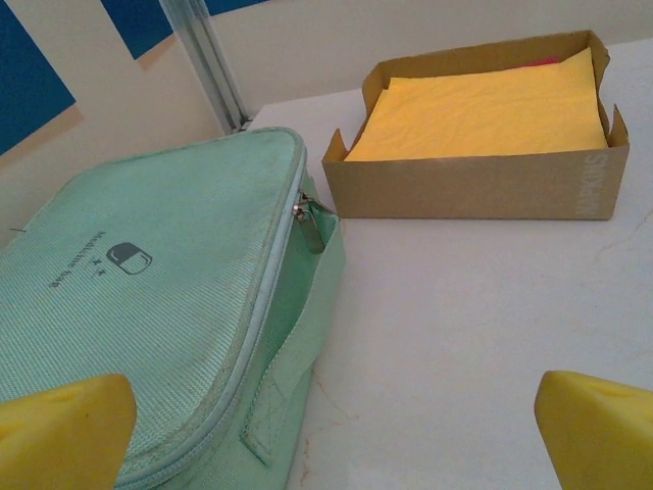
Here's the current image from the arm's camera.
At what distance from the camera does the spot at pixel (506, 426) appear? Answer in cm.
19.7 centimetres.
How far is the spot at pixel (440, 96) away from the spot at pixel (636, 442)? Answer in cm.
39.9 centimetres.
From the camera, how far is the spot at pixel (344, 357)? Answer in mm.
251 millimetres.
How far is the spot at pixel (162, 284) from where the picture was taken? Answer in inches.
8.4 inches.
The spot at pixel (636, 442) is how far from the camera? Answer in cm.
6.4 centimetres.
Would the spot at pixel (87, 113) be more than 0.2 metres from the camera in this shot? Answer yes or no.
Yes.
